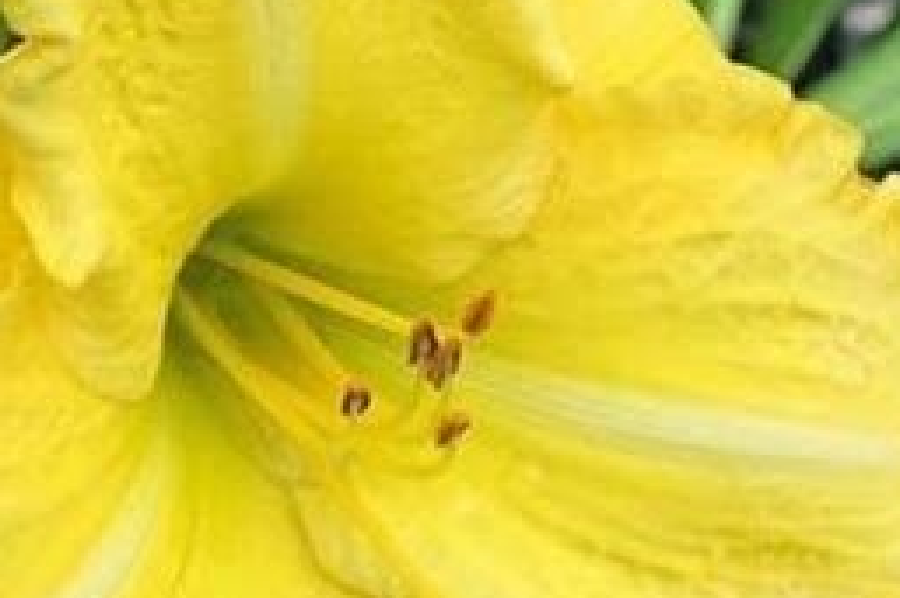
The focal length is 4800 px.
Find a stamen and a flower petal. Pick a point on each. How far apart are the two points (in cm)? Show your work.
Stamen: pixel (306, 288), depth ≈ 49.6 cm
Flower petal: pixel (705, 428), depth ≈ 49.6 cm
Offset in the image plane ≈ 4.4 cm
Depth offset = 49.6 - 49.6 = 0.0 cm
Total distance = sqrt(offset in the image plane^2 + depth offset^2) = sqrt(4.4^2 + 0.0^2) = 4.4 cm
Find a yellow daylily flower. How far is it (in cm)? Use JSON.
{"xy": [313, 368], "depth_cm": 50.3}
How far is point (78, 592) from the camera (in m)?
0.476
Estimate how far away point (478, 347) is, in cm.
50.4
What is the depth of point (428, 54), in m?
0.478
